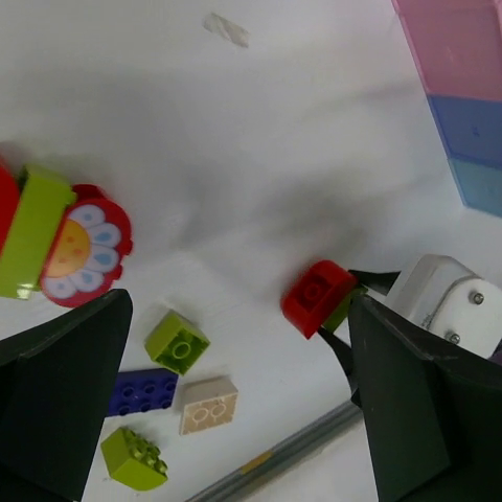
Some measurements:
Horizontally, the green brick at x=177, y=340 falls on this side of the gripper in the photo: left
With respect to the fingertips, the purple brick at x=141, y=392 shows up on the left side of the frame.
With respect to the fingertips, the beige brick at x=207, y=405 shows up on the left side of the frame.
